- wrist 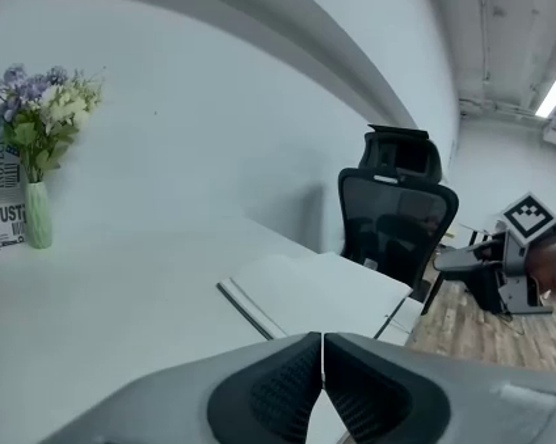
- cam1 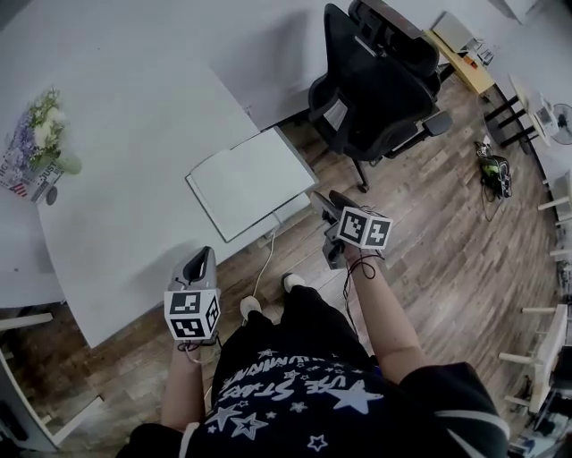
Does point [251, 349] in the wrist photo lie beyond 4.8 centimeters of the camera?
Yes.
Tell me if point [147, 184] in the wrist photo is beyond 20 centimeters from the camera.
Yes.
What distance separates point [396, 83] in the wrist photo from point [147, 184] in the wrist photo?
123.0 centimeters.
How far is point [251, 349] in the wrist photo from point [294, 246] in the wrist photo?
40.9 centimeters.
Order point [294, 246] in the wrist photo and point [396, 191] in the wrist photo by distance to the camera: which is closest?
Point [294, 246] in the wrist photo.
